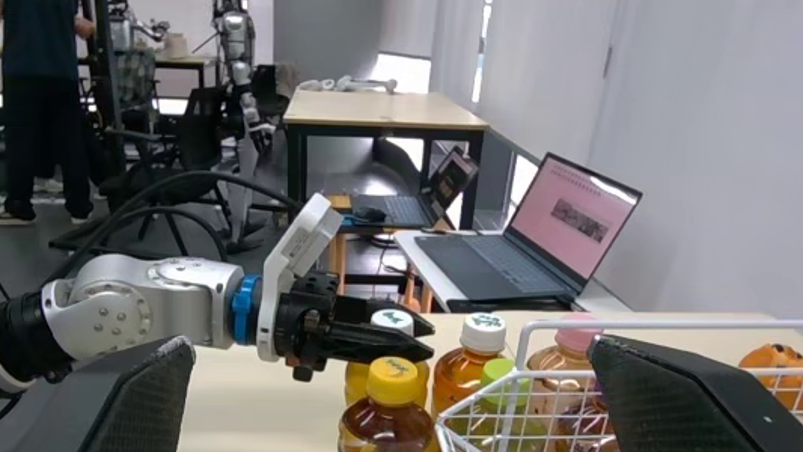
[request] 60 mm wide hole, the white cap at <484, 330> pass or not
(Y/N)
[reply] Y.
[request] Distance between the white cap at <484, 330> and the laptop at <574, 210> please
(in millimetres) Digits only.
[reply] 874
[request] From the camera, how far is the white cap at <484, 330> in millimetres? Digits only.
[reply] 391
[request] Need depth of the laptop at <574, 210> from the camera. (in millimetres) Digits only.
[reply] 1164
